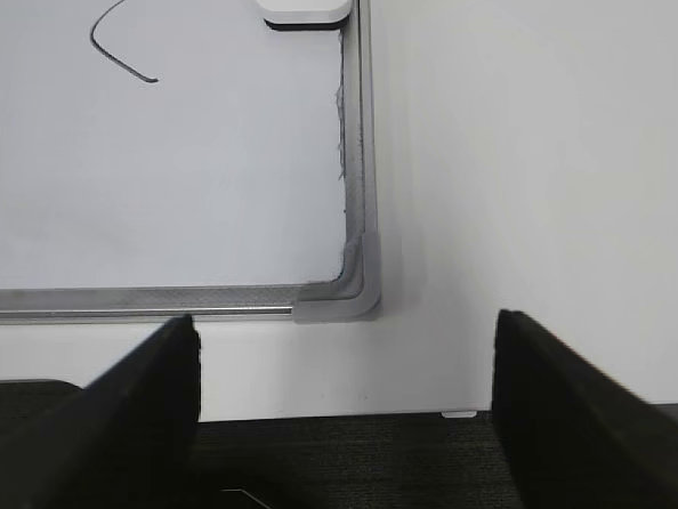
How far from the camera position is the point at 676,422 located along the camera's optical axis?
0.258 ft

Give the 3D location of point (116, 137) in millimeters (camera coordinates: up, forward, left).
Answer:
(70, 335, 132)

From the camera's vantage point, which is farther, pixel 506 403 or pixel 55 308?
pixel 55 308

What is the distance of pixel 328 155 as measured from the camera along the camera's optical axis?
1.057 feet

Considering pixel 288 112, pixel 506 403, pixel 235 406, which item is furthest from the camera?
pixel 288 112

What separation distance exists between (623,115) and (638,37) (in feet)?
0.19

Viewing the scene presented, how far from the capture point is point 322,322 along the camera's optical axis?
299 millimetres

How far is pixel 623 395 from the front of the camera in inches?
3.37

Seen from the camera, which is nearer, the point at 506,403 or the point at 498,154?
the point at 506,403

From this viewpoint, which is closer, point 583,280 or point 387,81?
point 583,280

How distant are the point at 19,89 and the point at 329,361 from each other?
0.25m

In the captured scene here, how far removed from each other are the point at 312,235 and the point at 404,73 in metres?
0.12

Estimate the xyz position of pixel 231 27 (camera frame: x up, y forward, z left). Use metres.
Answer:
(0.145, 0.356, 0.069)

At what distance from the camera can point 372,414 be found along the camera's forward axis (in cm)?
29.3

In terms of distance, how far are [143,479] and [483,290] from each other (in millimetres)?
239

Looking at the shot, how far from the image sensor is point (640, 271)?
30.3 centimetres

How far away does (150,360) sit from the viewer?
0.321 ft

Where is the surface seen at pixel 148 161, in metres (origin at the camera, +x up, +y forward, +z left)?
(0.055, 0.329, 0.111)

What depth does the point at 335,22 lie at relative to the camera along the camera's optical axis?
0.35 metres

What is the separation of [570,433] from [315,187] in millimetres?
246

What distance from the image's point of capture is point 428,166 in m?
0.33

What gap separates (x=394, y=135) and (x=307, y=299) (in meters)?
0.11

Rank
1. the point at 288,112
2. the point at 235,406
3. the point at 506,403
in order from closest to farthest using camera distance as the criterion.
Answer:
the point at 506,403 → the point at 235,406 → the point at 288,112
